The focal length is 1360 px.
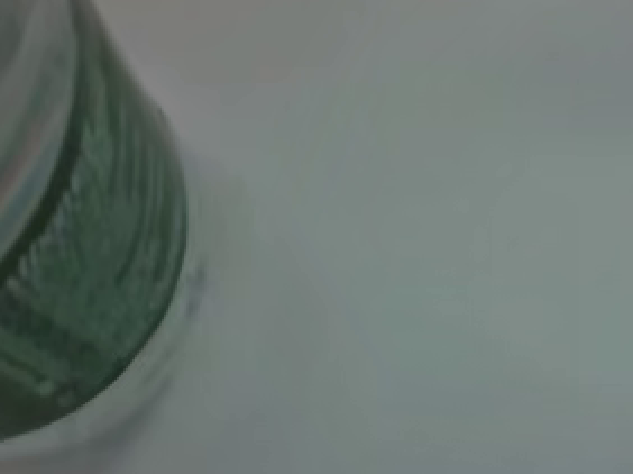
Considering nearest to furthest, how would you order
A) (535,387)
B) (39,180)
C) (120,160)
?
(39,180) < (120,160) < (535,387)

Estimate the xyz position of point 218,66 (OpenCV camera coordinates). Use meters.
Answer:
(-0.015, -0.027, 0.221)

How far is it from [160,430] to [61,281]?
0.210 ft

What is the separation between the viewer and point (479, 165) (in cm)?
21.2

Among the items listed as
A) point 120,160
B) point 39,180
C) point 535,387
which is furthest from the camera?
point 535,387

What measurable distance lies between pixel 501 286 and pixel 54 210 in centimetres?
8.8

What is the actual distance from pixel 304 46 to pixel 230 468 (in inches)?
2.67

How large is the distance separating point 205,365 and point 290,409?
15 millimetres

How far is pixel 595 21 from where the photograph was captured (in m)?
0.216

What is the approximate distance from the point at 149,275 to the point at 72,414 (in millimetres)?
24

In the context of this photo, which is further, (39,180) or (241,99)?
(241,99)

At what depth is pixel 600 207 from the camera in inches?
8.18

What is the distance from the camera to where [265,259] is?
21.2 cm

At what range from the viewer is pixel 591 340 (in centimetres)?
20.3

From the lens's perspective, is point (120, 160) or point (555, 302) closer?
point (120, 160)

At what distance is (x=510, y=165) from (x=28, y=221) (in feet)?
0.317

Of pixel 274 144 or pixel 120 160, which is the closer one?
pixel 120 160

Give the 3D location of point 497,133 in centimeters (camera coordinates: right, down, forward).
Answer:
(2.8, -1.6, 21.3)

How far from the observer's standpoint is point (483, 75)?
0.215 m

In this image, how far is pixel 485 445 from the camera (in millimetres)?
201

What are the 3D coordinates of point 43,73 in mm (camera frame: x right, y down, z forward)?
(-25, -15, 128)

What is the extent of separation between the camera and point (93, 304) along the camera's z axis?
0.523 ft

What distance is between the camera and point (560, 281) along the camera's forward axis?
0.206 metres
